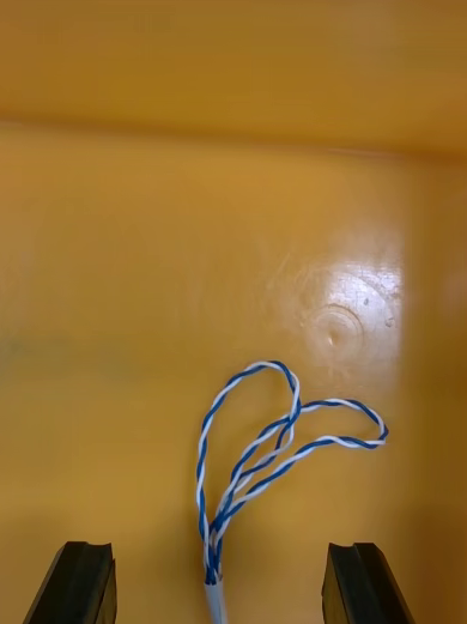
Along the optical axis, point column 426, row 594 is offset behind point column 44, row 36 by 37 mm.
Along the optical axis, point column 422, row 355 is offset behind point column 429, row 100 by 25 mm.
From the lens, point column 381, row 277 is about 144 mm away.
